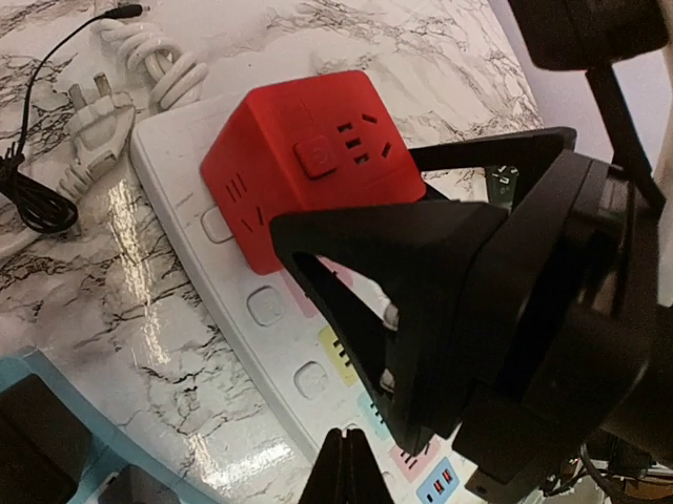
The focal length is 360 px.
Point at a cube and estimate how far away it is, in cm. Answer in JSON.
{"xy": [300, 169], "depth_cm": 10.6}
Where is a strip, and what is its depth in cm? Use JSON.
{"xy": [211, 273], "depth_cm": 14.3}
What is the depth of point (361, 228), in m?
0.07
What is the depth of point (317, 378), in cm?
16.4
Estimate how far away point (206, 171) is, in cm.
13.7
